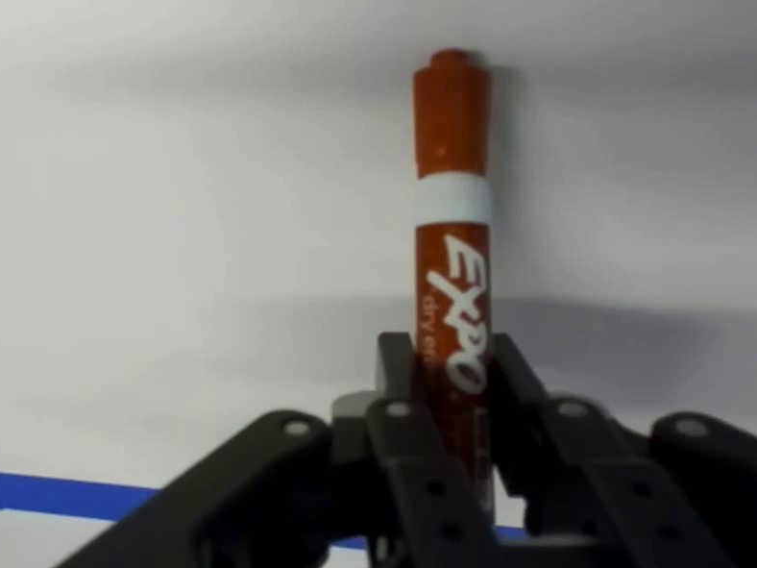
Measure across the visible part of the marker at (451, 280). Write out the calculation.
Physical span ≈ 1.6 cm
Endpoints: (415, 281), (489, 280)
Span in pixels = √((489 − 415)² + (281 − 280)²) = 74 px
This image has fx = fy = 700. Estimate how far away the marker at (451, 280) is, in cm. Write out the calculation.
Depth = focal length × physical span / span in pixels = 700 × 1.6 / 74 = 15.1 cm
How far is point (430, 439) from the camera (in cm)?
11.7
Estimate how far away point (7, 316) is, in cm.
23.7
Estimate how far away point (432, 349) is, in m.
0.15
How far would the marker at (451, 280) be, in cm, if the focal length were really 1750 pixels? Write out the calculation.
Depth = focal length × physical span / span in pixels = 1750 × 1.6 / 74 = 37.8 cm
